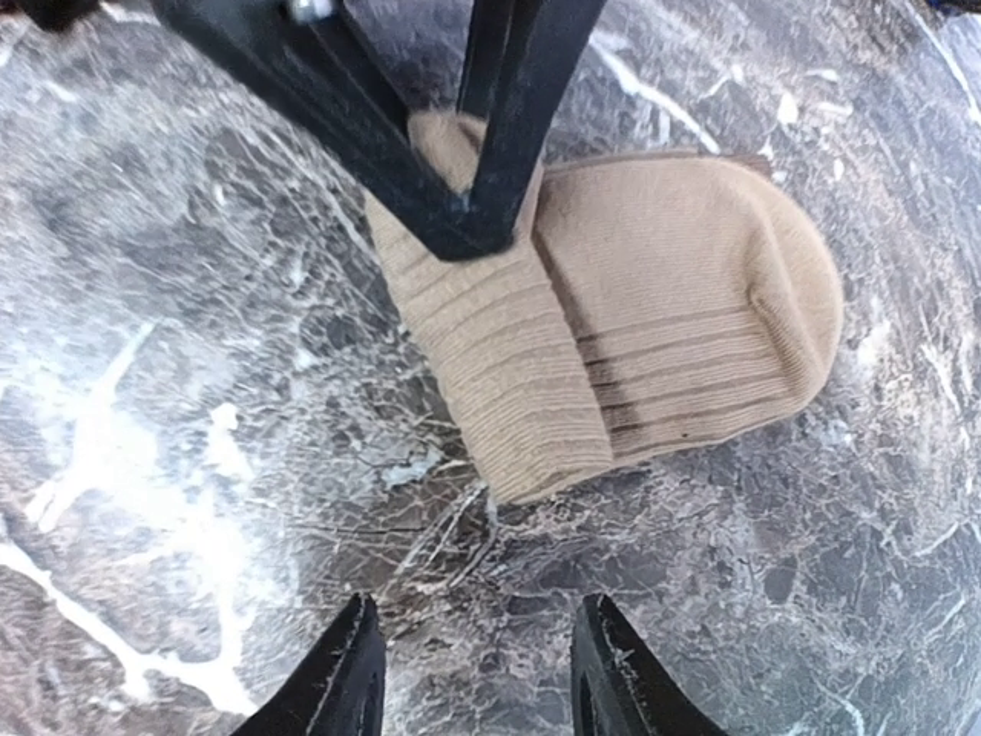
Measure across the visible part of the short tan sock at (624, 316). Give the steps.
Real span ~ 7.9 cm
Edge pixels: (577, 164), (666, 452)
Span in the image = sqrt((666 - 577)**2 + (452 - 164)**2) = 301 px
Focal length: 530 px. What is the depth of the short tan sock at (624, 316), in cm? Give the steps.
Distance = focal length * real span / span in the image = 530 * 7.9 / 301 = 13.9 cm
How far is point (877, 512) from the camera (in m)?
0.158
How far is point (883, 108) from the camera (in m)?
0.171
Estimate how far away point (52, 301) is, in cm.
11.2
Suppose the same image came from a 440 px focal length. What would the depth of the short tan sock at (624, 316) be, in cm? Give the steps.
Distance = focal length * real span / span in the image = 440 * 7.9 / 301 = 11.5 cm
